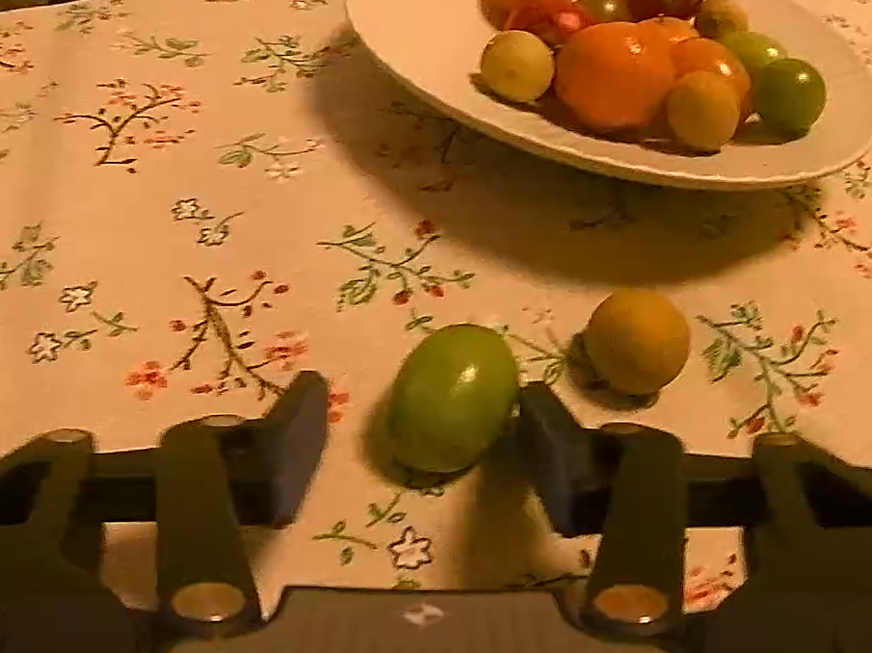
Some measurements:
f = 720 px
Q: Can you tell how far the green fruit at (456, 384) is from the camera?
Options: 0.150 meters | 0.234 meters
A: 0.150 meters
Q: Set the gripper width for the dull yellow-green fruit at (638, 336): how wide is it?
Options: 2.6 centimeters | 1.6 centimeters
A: 2.6 centimeters
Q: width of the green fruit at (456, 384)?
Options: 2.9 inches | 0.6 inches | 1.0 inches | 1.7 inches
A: 1.0 inches
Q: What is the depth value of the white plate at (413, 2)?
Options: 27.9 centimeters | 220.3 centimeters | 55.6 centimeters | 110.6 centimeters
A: 27.9 centimeters
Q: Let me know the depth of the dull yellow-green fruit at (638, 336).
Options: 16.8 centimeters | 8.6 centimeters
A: 16.8 centimeters
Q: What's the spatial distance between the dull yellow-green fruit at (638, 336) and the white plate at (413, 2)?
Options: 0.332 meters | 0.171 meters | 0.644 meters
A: 0.171 meters
